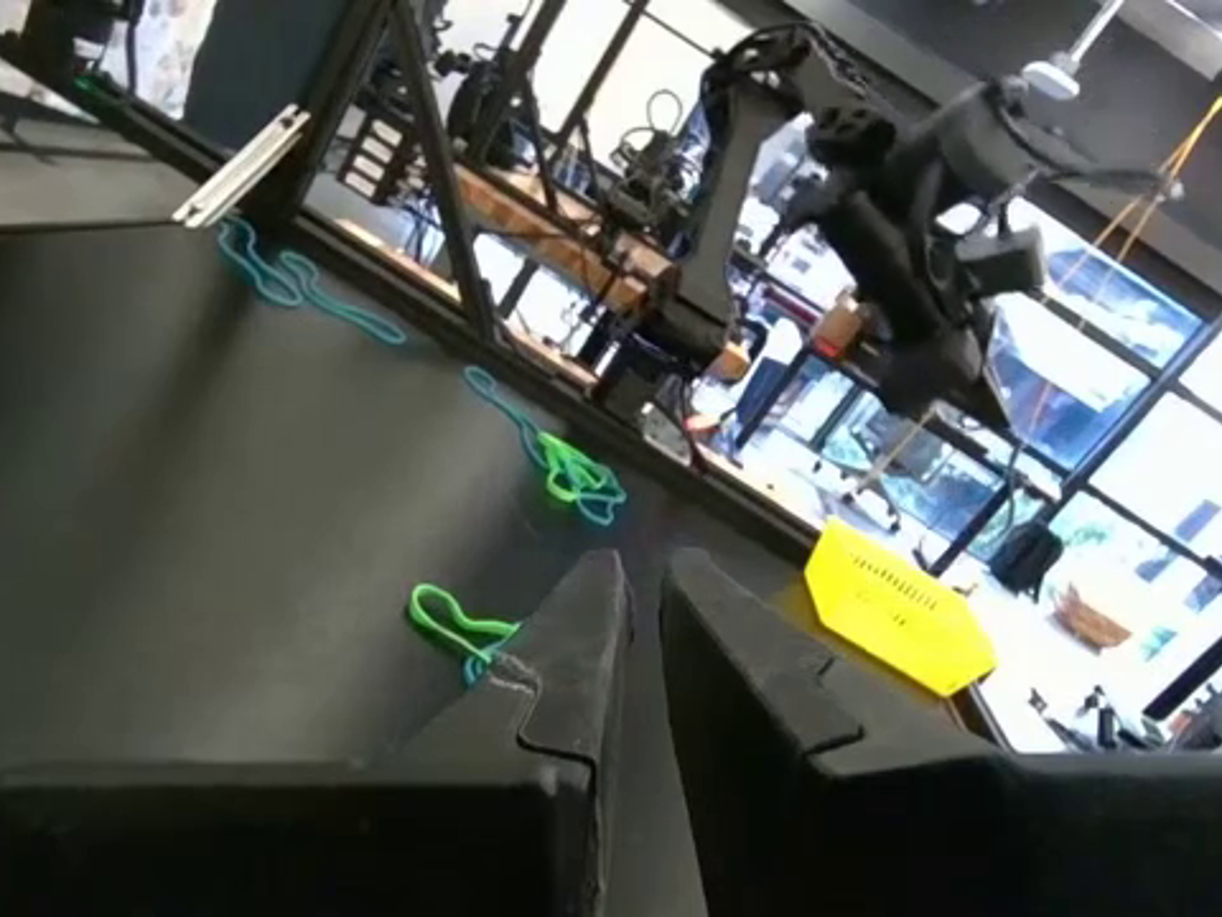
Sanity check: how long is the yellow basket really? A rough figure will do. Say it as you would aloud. Six inches.
